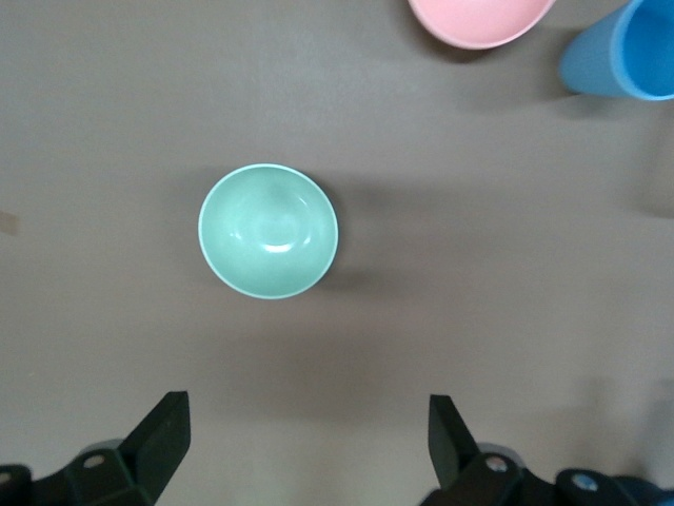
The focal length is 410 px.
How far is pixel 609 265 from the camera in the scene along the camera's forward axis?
45.8cm

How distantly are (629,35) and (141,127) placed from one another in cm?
47.3

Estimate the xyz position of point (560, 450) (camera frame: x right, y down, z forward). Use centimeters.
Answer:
(29.3, 26.0, 53.5)

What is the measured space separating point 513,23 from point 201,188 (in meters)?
0.337

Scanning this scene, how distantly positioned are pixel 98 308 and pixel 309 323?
0.246 m

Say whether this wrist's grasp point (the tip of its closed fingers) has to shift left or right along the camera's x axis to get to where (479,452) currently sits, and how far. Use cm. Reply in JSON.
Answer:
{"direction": "right", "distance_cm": 5.0}

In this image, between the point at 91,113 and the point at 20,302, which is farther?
the point at 20,302

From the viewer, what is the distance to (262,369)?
19.56 inches

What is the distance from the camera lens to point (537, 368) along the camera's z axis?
49.8cm

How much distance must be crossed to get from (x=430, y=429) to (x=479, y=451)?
3.3cm

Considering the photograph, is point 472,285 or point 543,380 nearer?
point 472,285

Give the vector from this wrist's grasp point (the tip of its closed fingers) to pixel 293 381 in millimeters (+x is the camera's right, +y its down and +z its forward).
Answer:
(-46, 96, 338)

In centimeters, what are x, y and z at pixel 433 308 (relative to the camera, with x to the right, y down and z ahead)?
(10.9, 6.2, 47.3)

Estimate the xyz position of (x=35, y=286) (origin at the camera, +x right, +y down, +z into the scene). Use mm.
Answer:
(-349, 36, 463)

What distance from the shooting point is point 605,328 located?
0.482 m

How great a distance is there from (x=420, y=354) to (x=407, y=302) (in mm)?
72

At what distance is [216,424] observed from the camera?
521 millimetres

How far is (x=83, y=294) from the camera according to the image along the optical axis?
0.466 meters

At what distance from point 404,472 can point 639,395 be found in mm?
316

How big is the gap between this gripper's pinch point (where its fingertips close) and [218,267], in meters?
0.270

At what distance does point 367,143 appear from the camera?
0.419 meters

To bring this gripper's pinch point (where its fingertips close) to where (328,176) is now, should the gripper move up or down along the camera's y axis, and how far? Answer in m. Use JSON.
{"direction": "up", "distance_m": 0.142}

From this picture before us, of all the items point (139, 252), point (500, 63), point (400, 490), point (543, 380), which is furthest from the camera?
point (400, 490)

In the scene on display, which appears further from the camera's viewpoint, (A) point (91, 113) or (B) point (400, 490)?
(B) point (400, 490)

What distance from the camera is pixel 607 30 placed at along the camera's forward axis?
316mm

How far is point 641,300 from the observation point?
47.2cm

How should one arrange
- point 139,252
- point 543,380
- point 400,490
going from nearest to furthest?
point 139,252
point 543,380
point 400,490
